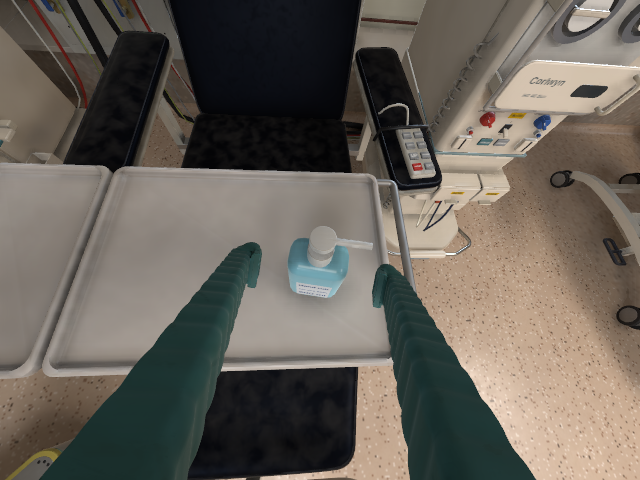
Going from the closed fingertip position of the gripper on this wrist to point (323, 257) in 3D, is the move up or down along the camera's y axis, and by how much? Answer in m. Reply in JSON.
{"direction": "up", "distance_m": 0.021}

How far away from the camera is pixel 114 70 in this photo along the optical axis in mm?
681

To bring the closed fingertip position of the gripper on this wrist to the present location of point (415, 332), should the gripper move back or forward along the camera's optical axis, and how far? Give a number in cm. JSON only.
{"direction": "back", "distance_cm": 16.7}

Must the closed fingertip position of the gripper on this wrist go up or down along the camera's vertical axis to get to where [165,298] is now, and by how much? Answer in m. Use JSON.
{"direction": "down", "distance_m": 0.052}

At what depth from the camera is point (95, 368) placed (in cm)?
33.5

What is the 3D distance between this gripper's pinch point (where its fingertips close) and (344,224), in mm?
187

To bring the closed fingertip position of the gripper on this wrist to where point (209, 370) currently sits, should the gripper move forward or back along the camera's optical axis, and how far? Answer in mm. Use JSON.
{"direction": "back", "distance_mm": 217}

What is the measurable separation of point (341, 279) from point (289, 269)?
2.51 inches

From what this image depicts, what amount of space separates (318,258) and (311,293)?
124 millimetres

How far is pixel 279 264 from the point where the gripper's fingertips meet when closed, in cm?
14.3

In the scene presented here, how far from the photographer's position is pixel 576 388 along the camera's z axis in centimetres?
119.1

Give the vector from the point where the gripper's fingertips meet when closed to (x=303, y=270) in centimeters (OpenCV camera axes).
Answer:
(-1.6, -0.4, -0.9)

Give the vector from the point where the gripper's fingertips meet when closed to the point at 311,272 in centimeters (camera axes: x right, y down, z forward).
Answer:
(-0.7, -0.2, -0.8)

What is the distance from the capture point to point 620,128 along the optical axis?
195.2 centimetres

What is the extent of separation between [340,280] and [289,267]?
0.063 meters

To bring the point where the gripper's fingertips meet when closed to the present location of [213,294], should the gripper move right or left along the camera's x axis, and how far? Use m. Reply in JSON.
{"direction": "left", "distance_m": 0.056}

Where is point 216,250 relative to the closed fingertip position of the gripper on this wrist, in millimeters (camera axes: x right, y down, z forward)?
(-175, -22, 128)

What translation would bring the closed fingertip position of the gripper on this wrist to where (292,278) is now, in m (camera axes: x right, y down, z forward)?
(-0.032, 0.010, 0.020)

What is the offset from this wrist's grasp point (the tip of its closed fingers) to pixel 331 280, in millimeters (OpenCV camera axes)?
(17, 9, -2)

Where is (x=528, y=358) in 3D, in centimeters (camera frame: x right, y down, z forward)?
(103.1, 58.6, 122.9)
